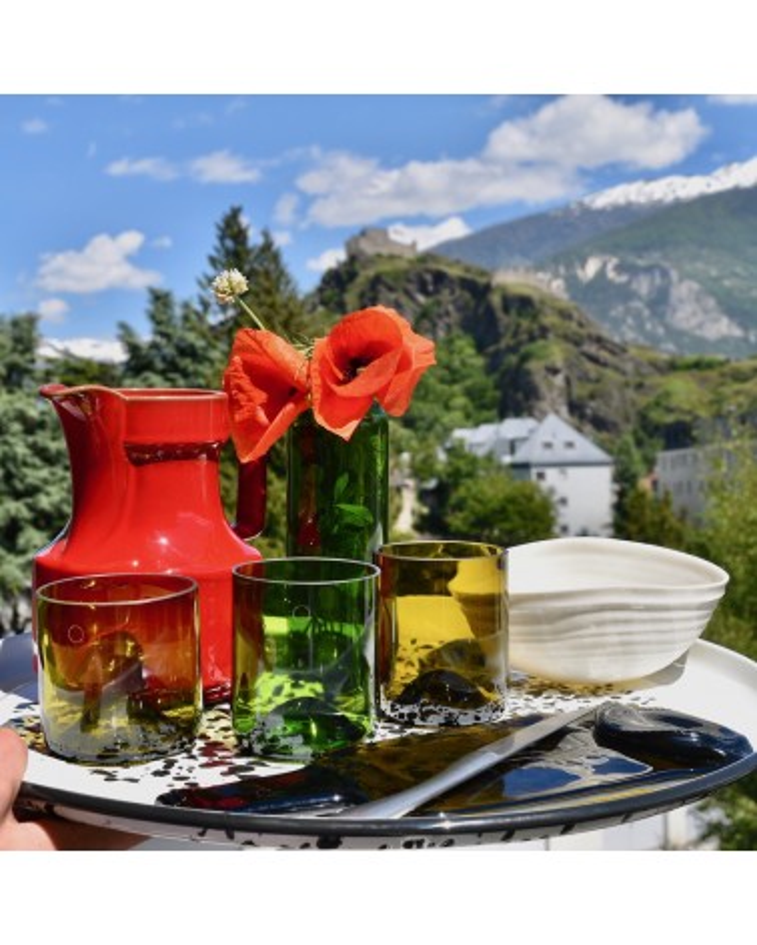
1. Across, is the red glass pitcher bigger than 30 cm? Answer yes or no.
no
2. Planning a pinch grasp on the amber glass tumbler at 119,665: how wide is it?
around 8.1 cm
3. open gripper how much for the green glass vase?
around 5.9 cm
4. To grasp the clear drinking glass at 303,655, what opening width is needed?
around 7.1 cm
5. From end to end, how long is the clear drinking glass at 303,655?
around 10.2 cm
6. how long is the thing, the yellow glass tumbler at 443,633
around 9.9 cm
